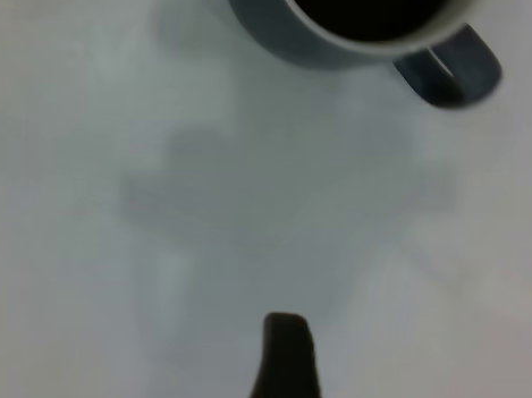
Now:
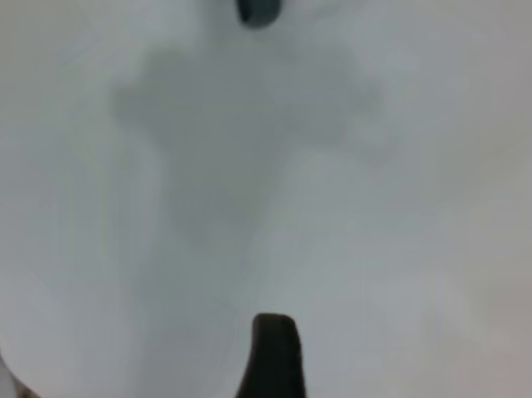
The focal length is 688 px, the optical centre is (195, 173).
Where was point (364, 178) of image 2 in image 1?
[180, 72]
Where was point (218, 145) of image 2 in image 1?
out of view
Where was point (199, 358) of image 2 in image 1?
[13, 373]
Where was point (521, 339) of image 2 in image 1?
[460, 261]
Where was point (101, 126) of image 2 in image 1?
out of view
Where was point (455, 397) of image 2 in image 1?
[388, 359]
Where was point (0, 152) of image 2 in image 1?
out of view
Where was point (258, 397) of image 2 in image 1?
on the gripper
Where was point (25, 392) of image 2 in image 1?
out of view
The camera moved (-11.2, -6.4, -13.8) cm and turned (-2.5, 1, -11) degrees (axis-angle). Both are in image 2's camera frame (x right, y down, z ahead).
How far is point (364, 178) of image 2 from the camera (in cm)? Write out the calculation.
Match in image 1: (180, 72)
Lens distortion: small
Without the rotation = (180, 72) rotated by (2.5, -1, 11) degrees = (190, 39)
Parallax in x = 190 − 364 = -174 px
Pixels from centre = 190 − 195 = -5 px
Depth = (focal length × move right − pixels from centre × move ahead) / parallax = (688 × (-11.2) − (-5) × (-13.8)) / (-174) = (-7705.6 − 69) / (-174) = -7774.6 / (-174) = 44.7 cm
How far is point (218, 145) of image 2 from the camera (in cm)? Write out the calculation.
Match in image 1: out of view, so can't triangulate
Depth by eye ≈ 43.6 cm
